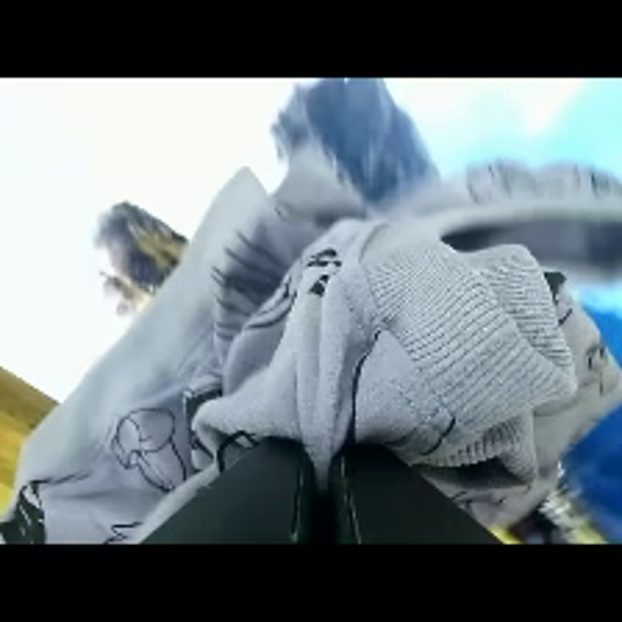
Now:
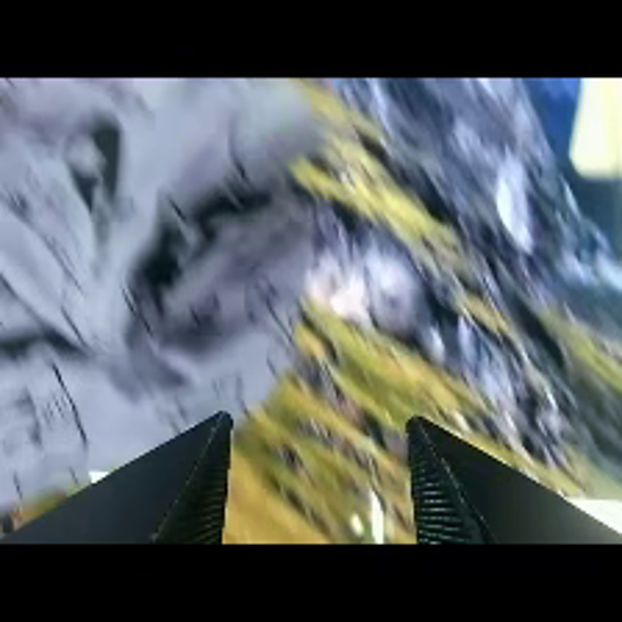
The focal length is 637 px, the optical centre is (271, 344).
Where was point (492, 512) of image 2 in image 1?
on the gripper
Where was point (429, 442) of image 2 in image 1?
on the gripper
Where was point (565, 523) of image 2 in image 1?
on the gripper
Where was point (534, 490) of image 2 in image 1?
on the gripper
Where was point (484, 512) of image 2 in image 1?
on the gripper
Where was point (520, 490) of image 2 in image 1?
on the gripper
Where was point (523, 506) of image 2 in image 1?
on the gripper
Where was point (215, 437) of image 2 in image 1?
on the gripper
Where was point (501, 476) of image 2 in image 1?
on the gripper
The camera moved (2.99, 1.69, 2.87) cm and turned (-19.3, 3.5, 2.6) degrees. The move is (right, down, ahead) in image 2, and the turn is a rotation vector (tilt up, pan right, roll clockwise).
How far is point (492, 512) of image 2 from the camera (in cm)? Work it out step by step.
Same point in image 1: it moves with the camera, so can't triangulate
Depth ≈ 12.1 cm
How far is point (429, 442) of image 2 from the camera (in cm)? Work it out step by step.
Same point in image 1: it moves with the camera, so can't triangulate
Depth ≈ 14.9 cm
